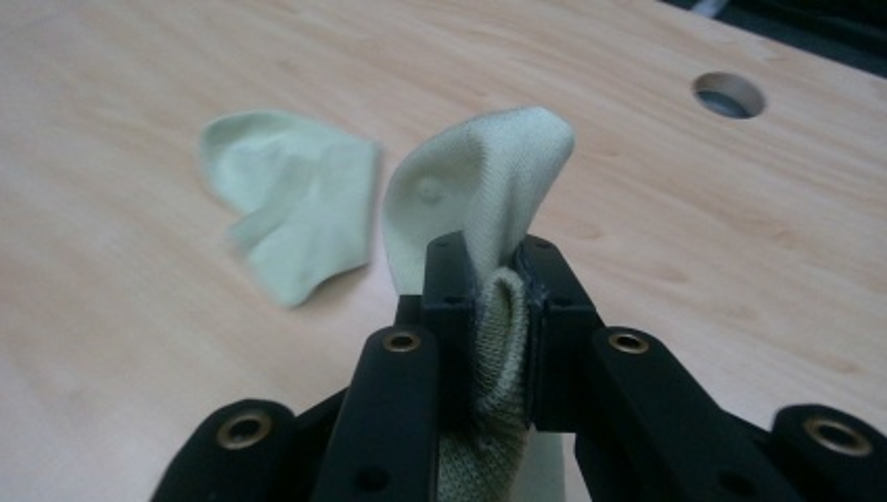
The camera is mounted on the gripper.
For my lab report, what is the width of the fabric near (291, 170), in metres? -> 0.085 m
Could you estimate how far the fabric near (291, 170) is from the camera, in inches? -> 10.5 in
